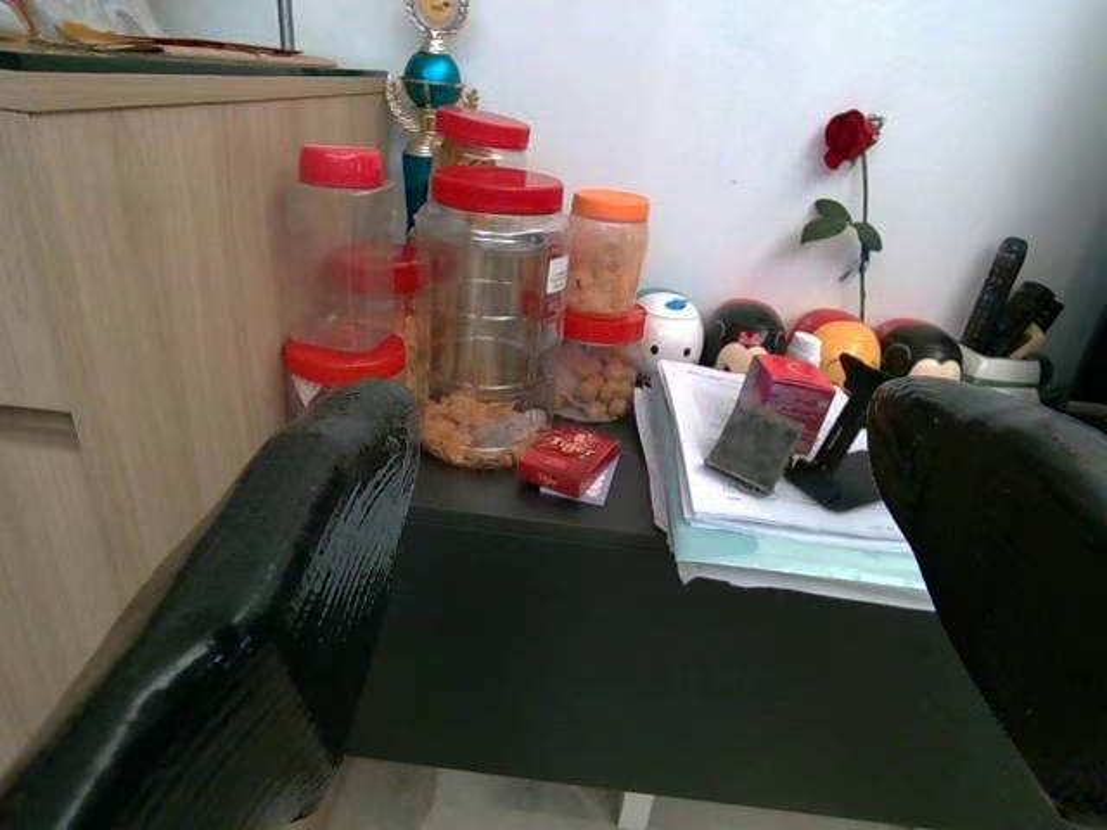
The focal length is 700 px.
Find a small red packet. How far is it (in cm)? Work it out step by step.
Position in the image: (569, 460)
Endpoints: (533, 446), (600, 469)
Span in pixels = √((600 - 533)² + (469 - 446)²) = 71 px
Actual span ≈ 6.4 cm
Distance from the camera = focal length × actual span / span in pixels = 700 × 6.4 / 71 = 63.1 cm
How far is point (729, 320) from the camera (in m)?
0.83
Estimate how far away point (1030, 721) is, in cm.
7.2
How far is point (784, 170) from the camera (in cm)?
83.1
